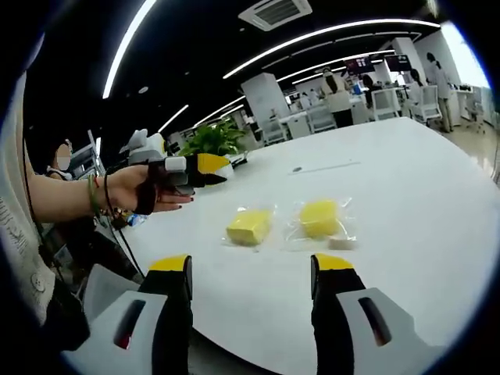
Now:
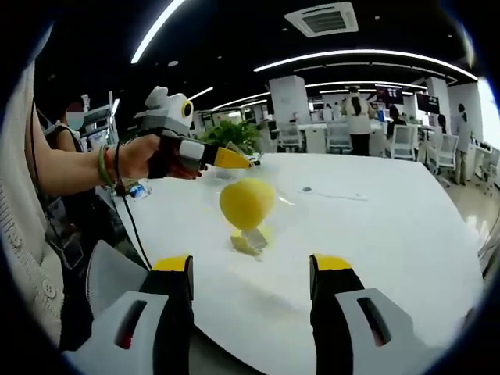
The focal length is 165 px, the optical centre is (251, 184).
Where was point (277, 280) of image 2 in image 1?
[282, 266]
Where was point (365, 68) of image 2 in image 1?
[329, 47]
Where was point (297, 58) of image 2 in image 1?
[261, 55]
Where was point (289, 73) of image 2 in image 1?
[258, 72]
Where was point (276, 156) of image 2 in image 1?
[262, 150]
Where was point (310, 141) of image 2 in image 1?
[294, 131]
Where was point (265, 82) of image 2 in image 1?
[237, 87]
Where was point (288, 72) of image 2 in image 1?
[257, 71]
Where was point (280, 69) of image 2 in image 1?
[249, 70]
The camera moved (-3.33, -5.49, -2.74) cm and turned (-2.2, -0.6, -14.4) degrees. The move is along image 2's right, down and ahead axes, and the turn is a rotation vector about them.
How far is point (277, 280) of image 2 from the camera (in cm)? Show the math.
Same point in image 1: (282, 266)
Lens distortion: too large to triangulate
Estimated depth ≈ 29.7 cm
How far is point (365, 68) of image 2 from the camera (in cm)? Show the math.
Same point in image 1: (329, 47)
Lens distortion: too large to triangulate
Estimated depth ≈ 349.0 cm
